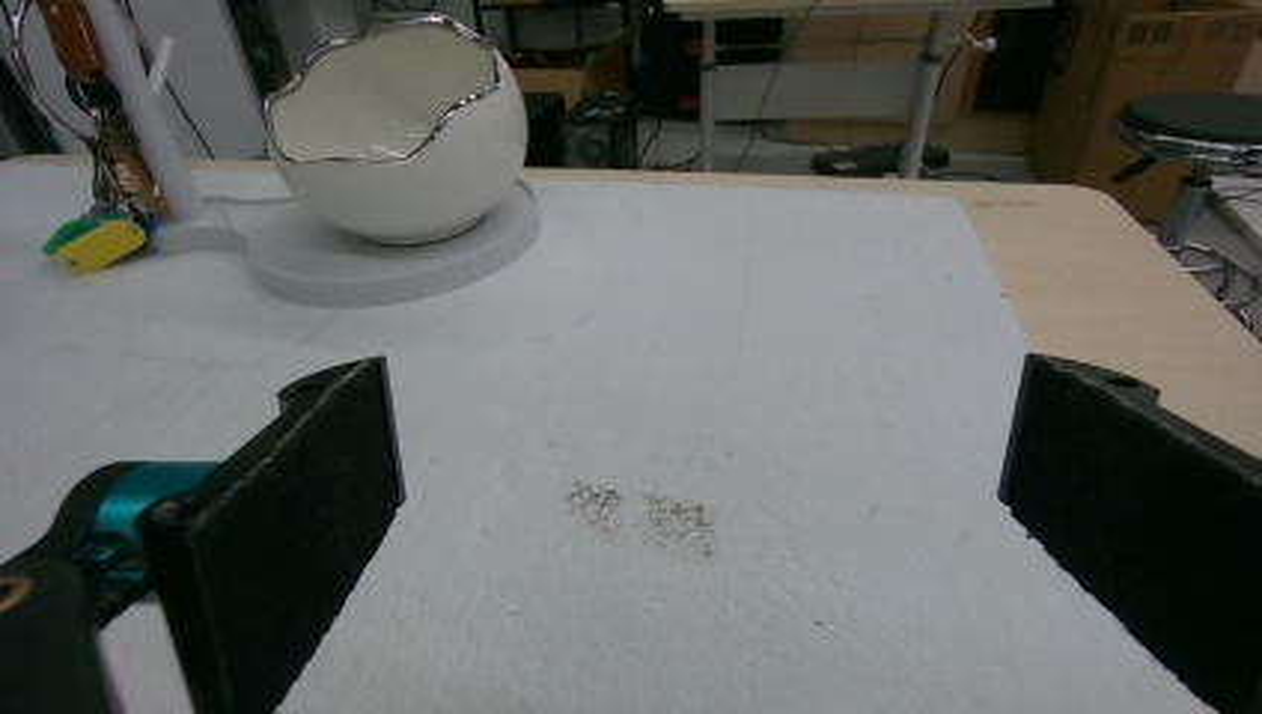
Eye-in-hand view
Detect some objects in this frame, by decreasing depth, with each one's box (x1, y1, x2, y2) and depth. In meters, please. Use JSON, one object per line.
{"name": "cardboard box", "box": [515, 68, 583, 110], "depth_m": 2.396}
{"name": "black speaker", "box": [563, 92, 640, 170], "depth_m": 1.710}
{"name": "cardboard box", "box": [1027, 0, 1262, 220], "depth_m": 1.639}
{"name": "black stool", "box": [1113, 92, 1262, 330], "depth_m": 1.063}
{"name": "white ceramic bowl", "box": [265, 15, 527, 244], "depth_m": 0.394}
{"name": "round white base", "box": [155, 181, 542, 306], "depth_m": 0.357}

